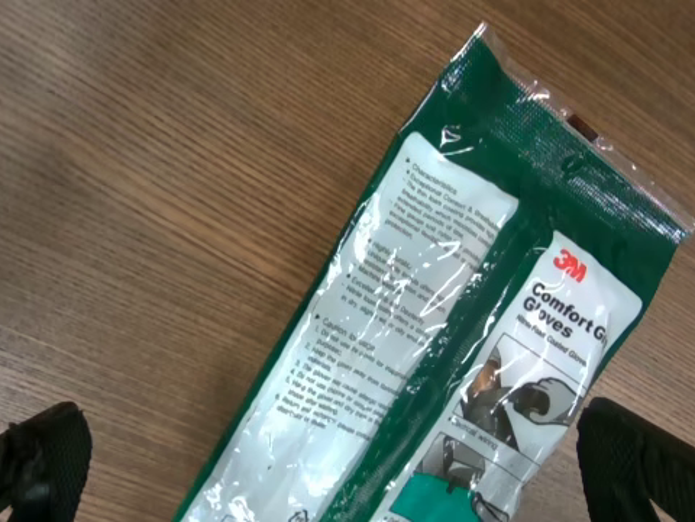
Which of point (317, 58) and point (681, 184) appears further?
point (681, 184)

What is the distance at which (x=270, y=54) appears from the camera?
17.5 cm

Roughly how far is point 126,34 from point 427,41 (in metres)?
0.113

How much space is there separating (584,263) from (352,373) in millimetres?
106

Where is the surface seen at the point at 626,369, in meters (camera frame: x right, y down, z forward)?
(0.131, 0.051, 0.223)

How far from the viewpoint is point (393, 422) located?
0.185 metres

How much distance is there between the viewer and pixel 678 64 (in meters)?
0.216

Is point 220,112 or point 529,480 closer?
point 220,112

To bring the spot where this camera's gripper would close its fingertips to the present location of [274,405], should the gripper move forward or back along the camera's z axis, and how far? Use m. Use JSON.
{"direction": "forward", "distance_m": 0.075}

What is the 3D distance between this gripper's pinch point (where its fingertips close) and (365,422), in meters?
0.092

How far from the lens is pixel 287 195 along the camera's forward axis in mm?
181

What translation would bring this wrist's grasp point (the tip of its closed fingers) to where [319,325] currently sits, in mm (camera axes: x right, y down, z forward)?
(-7, -10, 78)

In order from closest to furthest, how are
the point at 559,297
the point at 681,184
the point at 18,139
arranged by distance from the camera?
1. the point at 18,139
2. the point at 559,297
3. the point at 681,184

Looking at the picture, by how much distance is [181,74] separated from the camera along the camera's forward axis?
16.8cm

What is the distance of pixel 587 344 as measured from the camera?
0.202 metres

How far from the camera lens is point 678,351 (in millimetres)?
229

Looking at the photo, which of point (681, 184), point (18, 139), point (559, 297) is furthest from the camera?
point (681, 184)

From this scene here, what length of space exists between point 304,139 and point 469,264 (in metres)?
0.080

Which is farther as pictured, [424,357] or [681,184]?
[681,184]

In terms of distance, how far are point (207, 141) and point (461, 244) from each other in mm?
104

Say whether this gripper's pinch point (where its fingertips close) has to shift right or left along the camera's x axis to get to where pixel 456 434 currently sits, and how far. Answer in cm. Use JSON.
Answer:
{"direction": "right", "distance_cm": 4.8}

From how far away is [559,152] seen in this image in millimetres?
196

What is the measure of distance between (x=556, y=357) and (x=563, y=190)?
0.069 m

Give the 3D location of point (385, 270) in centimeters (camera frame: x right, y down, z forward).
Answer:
(1.4, 0.4, 17.7)

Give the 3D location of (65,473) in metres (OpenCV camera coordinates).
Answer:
(-0.050, 0.037, 0.080)

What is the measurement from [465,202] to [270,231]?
7.6 centimetres

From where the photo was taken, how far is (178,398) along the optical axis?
6.98 inches
